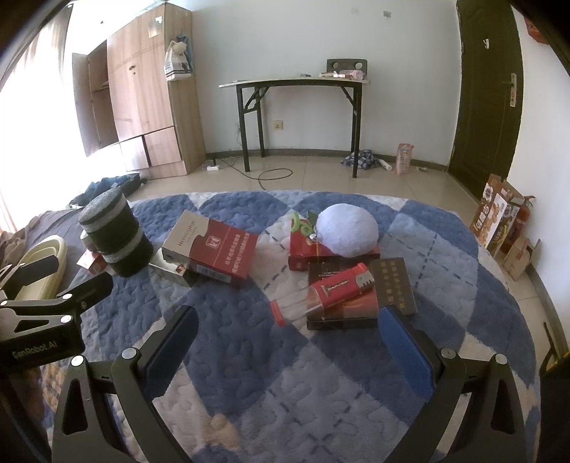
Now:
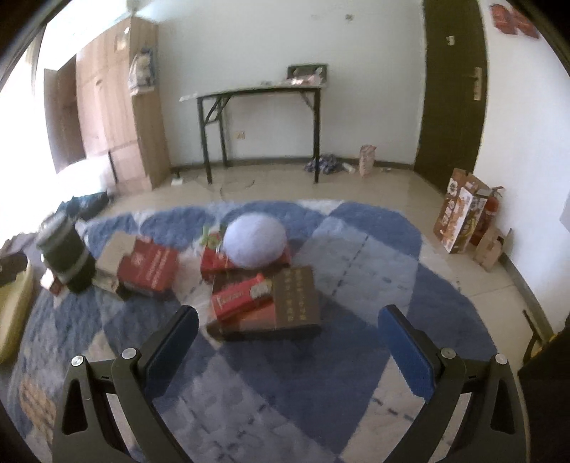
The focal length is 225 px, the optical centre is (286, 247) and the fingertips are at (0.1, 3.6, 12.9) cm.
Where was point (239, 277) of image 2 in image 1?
[335, 266]
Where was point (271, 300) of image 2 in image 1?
[371, 289]
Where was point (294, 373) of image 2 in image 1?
[385, 359]
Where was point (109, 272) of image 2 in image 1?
[179, 254]
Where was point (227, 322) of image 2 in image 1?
[329, 310]
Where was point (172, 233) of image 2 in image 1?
[241, 217]
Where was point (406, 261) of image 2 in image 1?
[469, 260]
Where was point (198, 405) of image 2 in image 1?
[289, 397]
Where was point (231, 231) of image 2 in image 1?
[327, 219]
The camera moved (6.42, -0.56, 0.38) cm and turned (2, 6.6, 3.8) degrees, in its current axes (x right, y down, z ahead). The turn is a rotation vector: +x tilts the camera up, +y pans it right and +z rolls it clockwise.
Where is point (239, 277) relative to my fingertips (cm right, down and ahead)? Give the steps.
Match in image 1: (335, 266)
Lens distortion: small
With the camera's turn undone = (335, 266) rotated by (-2, -6.6, -3.8) degrees = (310, 271)
Shift in x = 310 - 239 = 71 px
Pixels from centre = 310 - 286 = 24 px
Depth = (focal length * move right - pixels from centre * move ahead) / shift = (225 * 6.42 - 24 * 0.38) / 71 = (1444.5 - 9.12) / 71 = 1435.38 / 71 = 20.2 cm
Right of the camera = (x - centre x) * depth / focal length = (239 - 286) * 20.2 / 225 = -4.2 cm
Down from the camera = (y - centre y) * depth / focal length = (277 - 247) * 20.2 / 225 = 2.7 cm
Offset = (right, down, depth) - fingertips = (-4.2, 2.7, 20.2) - (0.1, 3.6, 12.9) = (-4.3, -0.9, 7.3) cm
Is that point where the fingertips would close? no
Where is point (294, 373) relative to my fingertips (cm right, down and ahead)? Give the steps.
Match in image 1: (385, 359)
Lens distortion: too large to triangulate
Depth: about 15.5 cm
Right of the camera: about 0.6 cm
Down from the camera: about 9.7 cm
Offset = (right, down, depth) - fingertips = (0.6, 9.7, 15.5) - (0.1, 3.6, 12.9) = (0.5, 6.1, 2.6) cm
Is that point where the fingertips would close? no
